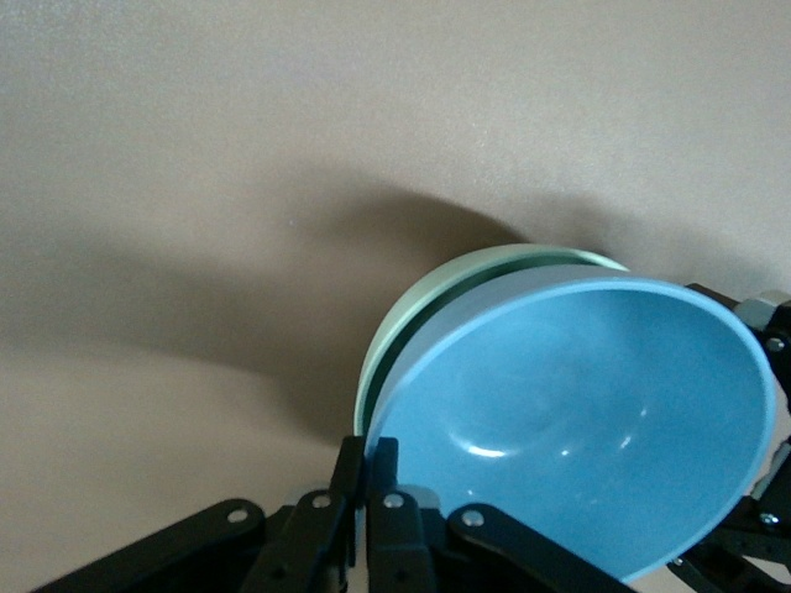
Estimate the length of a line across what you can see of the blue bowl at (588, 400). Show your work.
True size: about 12.2 cm
Opposite edges: (408, 343), (756, 472)
Apparent size = sqrt((756 - 408)^2 + (472 - 343)^2) = 371 px
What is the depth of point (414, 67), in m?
0.184
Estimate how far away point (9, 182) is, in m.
0.173
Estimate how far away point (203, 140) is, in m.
0.180
